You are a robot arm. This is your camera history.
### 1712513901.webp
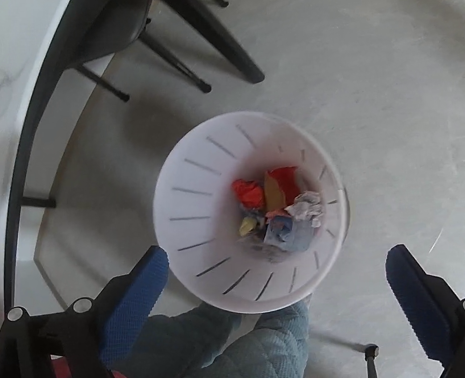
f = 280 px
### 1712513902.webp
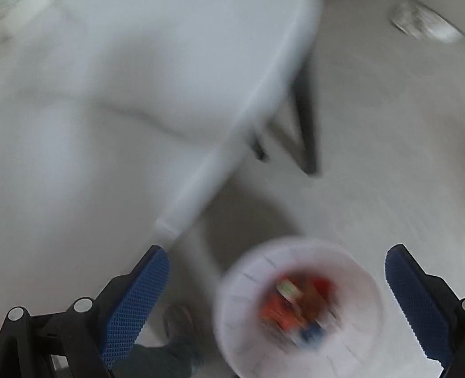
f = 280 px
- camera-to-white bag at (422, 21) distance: 1040 millimeters
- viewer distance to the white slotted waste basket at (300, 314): 516 millimeters
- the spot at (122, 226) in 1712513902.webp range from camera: 215 millimeters
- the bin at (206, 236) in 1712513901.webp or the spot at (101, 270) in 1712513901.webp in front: the bin at (206, 236) in 1712513901.webp
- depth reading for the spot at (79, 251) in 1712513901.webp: 1214 millimeters
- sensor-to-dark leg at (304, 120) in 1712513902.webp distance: 656 millimeters
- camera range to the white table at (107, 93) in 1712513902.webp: 284 millimeters
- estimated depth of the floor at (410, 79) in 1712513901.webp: 706 millimeters
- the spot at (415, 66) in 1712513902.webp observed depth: 1034 millimeters
